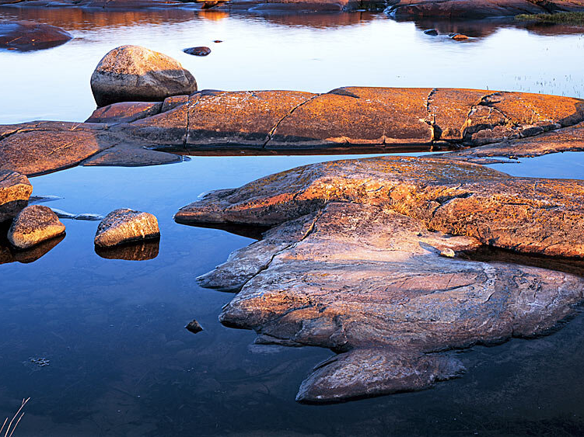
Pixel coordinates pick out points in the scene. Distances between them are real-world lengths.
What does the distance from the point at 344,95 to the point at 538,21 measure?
1088 inches

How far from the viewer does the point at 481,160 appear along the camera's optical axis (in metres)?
11.4

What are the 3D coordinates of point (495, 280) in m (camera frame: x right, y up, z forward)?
(1.90, -0.58, 6.68)

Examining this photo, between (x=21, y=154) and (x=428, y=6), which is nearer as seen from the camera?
(x=21, y=154)

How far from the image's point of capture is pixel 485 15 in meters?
40.1

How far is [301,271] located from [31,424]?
9.09ft

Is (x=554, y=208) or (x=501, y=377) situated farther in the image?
(x=554, y=208)

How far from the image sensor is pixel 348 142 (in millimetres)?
13446

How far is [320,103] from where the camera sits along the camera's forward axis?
13905 mm

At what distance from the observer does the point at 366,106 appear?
13809 millimetres

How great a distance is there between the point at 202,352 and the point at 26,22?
100 ft

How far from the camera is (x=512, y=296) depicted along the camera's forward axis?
6438 mm

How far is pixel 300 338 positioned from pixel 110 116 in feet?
32.0

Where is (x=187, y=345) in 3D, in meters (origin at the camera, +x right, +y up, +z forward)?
(-0.88, -1.07, 6.20)

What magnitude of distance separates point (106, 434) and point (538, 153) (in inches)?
358

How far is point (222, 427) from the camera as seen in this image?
511cm

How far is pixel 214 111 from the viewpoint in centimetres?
1404

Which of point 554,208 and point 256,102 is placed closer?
point 554,208

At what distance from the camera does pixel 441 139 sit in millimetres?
13458

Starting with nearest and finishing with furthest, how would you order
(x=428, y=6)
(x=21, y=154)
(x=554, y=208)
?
(x=554, y=208)
(x=21, y=154)
(x=428, y=6)

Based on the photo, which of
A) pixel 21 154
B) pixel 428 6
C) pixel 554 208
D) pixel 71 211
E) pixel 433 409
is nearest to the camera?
pixel 433 409

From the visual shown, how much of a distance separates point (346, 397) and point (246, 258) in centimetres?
272

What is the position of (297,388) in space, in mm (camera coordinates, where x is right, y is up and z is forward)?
(42, -1277, 5459)
